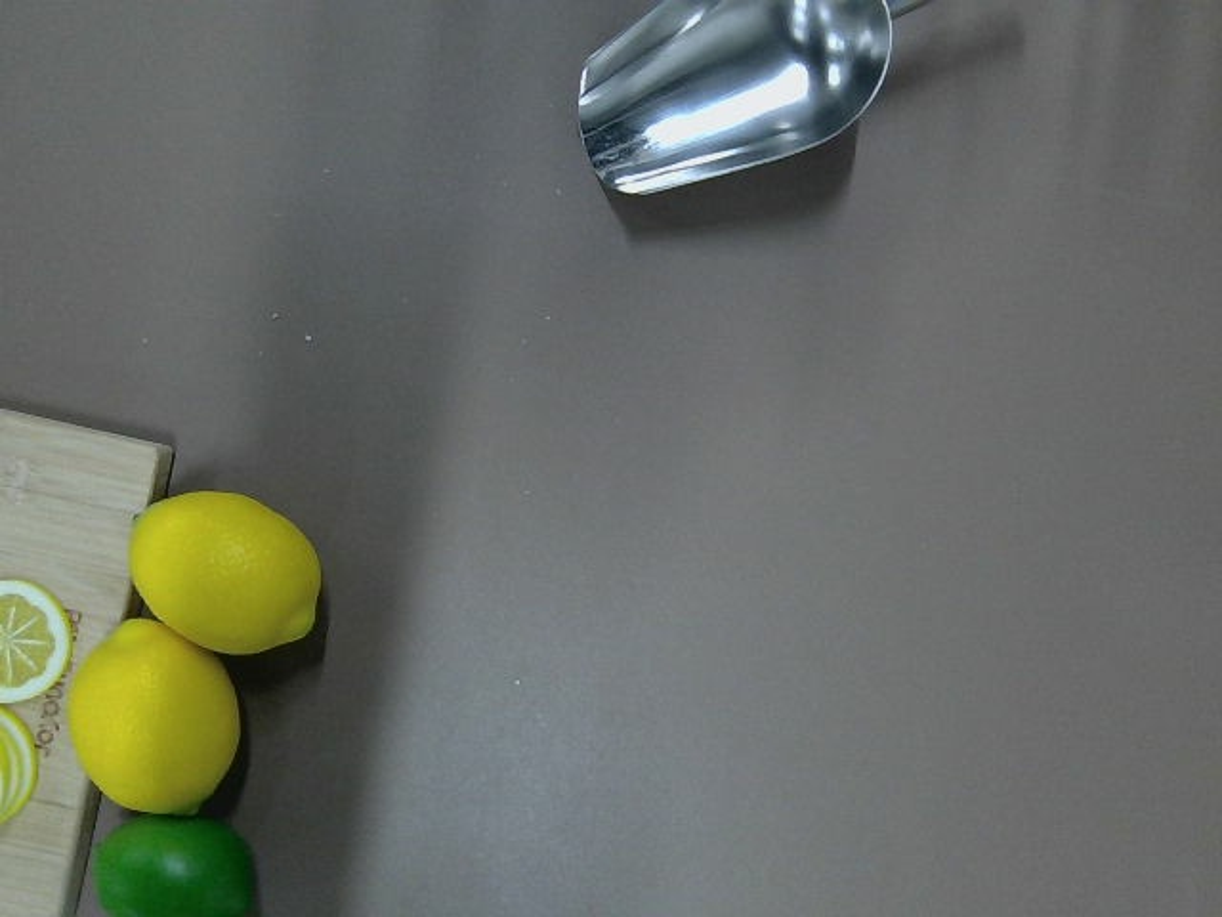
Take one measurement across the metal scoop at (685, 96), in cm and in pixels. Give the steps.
Actual size ≈ 13.7 cm
Edges: (579, 96), (873, 96)
Size in pixels = 873 − 579 = 294 px
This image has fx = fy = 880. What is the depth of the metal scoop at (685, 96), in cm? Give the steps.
Distance = focal length × actual size / size in pixels = 880 × 13.7 / 294 = 41.0 cm
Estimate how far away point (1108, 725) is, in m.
0.445
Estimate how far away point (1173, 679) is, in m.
0.446
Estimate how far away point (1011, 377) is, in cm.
44.5
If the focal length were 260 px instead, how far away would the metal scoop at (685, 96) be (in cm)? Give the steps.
Distance = focal length × actual size / size in pixels = 260 × 13.7 / 294 = 12.1 cm
